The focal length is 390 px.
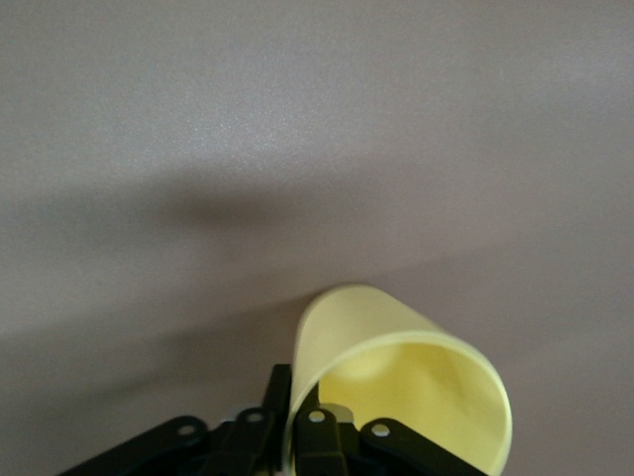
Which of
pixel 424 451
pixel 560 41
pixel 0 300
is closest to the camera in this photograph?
pixel 424 451

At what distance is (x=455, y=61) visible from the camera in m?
0.190

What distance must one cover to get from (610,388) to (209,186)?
11.08 inches

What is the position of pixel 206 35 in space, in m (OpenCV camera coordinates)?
(-0.049, -0.089, 0.164)

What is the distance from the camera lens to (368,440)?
0.350 ft

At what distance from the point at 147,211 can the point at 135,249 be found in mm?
18

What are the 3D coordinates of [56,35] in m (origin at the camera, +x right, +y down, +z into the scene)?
(-0.105, -0.083, 0.153)

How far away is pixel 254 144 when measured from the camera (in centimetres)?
17.6

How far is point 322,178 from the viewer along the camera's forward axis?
0.609ft

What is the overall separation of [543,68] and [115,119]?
212 millimetres

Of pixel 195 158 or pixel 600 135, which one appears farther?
pixel 600 135

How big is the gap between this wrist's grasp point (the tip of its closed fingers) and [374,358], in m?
0.058

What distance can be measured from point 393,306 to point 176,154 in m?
0.117

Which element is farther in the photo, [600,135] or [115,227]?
[600,135]

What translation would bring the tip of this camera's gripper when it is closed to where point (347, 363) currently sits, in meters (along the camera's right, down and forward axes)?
(0.025, 0.002, 0.041)

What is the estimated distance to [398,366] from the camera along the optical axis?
0.659 ft

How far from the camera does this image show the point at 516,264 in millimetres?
218

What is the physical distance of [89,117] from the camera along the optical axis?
16.0cm

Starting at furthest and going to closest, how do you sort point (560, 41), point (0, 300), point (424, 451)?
point (560, 41)
point (0, 300)
point (424, 451)

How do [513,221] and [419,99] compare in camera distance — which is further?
[513,221]

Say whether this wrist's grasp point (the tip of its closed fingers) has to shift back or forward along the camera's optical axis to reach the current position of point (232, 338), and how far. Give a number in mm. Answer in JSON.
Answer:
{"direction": "forward", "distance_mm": 26}

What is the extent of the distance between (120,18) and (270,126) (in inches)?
2.90

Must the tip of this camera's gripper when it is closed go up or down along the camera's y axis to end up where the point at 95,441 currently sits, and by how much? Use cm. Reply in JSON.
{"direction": "down", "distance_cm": 3.5}

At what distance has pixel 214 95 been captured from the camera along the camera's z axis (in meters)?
0.169

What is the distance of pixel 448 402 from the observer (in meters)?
0.167

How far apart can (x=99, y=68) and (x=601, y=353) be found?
32.0cm

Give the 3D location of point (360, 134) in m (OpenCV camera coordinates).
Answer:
(0.019, -0.052, 0.186)
